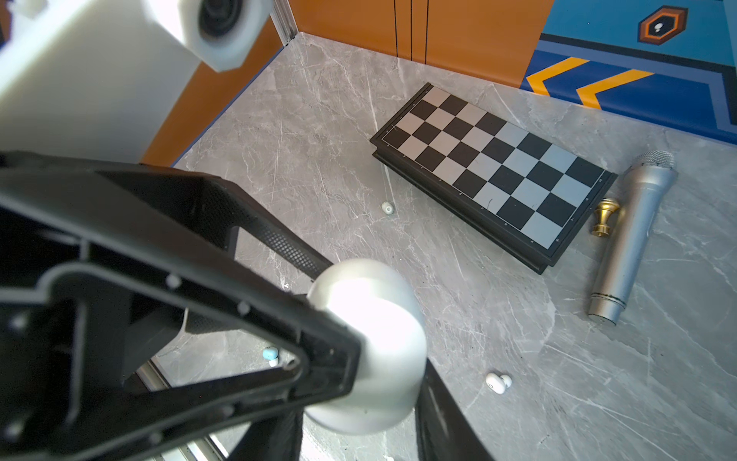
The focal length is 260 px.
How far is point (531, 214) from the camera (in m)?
0.35
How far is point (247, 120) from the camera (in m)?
0.59
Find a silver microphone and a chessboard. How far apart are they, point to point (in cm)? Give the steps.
Silver microphone: pixel (651, 175), depth: about 33.1 cm
Chessboard: pixel (526, 191), depth: about 36.0 cm
Gap in the image plane: about 14.4 cm
Depth gap = 36.0 - 33.1 = 2.9 cm
Total distance = sqrt(gap in the image plane^2 + depth gap^2) = sqrt(14.4^2 + 2.9^2) = 14.7 cm
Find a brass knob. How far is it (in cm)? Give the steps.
Location: (607, 205)
Opposite edges: (596, 235), (611, 198)
Size in pixels = sqrt((611 - 596)^2 + (235 - 198)^2) = 40 px
True size: about 5.0 cm
Distance = focal length * true size / size in pixels = 260 * 5.0 / 40 = 32.5 cm
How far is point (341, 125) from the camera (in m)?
0.53
